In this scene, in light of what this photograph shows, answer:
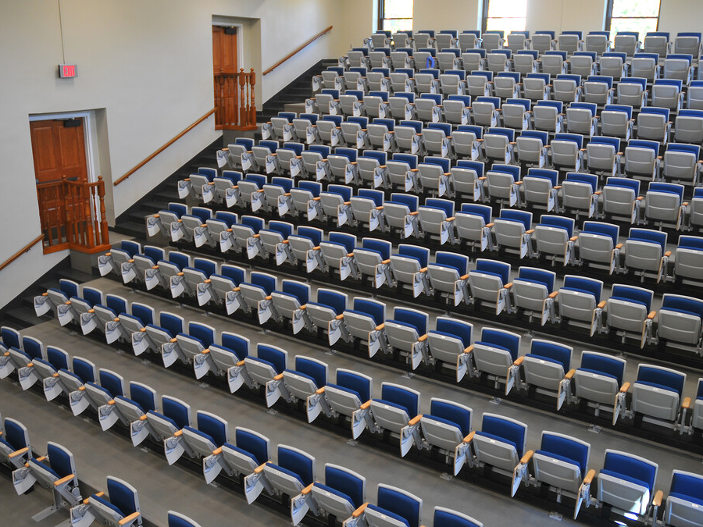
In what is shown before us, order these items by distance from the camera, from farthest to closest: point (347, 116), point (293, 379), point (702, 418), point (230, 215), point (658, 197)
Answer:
point (347, 116), point (230, 215), point (658, 197), point (293, 379), point (702, 418)

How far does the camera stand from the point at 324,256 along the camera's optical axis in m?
6.14

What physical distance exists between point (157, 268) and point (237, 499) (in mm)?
2979

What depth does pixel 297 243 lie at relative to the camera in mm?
6329

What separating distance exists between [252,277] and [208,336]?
2.73 feet

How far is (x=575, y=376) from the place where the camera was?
4.22 meters

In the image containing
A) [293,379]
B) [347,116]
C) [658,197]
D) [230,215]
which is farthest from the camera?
[347,116]

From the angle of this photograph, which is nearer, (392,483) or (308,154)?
(392,483)

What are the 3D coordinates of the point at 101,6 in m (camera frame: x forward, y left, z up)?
(7.81, 2.96, 3.05)

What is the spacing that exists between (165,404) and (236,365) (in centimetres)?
59

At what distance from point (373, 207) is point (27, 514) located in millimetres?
3868

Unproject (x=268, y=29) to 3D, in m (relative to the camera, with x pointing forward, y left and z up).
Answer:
(10.38, 1.32, 3.74)

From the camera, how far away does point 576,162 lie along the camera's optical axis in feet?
21.7

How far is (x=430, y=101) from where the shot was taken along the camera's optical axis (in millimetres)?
8234

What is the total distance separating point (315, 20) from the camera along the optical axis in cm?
1141

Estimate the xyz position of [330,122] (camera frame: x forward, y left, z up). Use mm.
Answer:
(8276, 271, 1796)

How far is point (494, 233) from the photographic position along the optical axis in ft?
19.6

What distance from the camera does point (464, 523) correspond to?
127 inches

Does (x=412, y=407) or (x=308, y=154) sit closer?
(x=412, y=407)

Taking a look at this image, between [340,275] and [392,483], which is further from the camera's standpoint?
[340,275]

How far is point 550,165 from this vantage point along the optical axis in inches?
277

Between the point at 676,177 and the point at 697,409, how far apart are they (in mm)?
3154

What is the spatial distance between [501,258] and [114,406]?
11.6 ft
